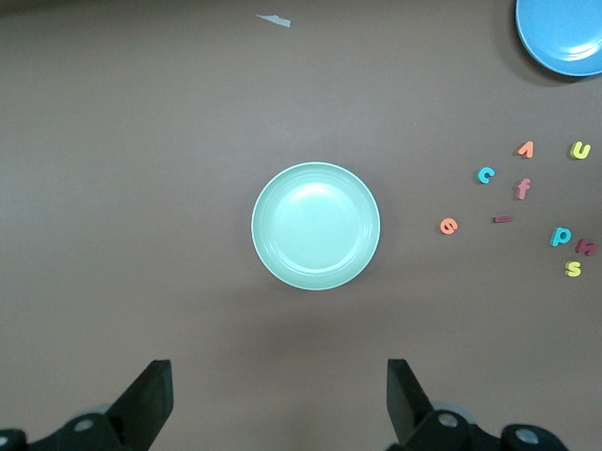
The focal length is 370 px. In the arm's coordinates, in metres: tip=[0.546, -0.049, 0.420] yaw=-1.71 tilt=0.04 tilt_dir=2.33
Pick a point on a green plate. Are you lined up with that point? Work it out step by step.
Green plate: at (316, 225)
Going straight down, the gripper lands at: (304, 237)
Error right in the image ≈ 0.019 m
Error up in the image ≈ 0.018 m
Image right, in the arm's axes = (cos(yaw), sin(yaw)) = (cos(-1.71), sin(-1.71)) = (-0.139, -0.990)
Image up, in the arm's axes = (-sin(yaw), cos(yaw)) = (0.990, -0.139)
Move = error right × image right + error up × image up = 0.019 × (-0.139, -0.990) + 0.018 × (0.990, -0.139) = (0.015, -0.021) m
Goal = tip + move = (0.546, -0.049) + (0.015, -0.021) = (0.561, -0.070) m
Distance to move = √(0.015² + (-0.021)²) = 0.026 m
Lined up (within 0.02 m)? 0.026 ≥ 0.02, so no
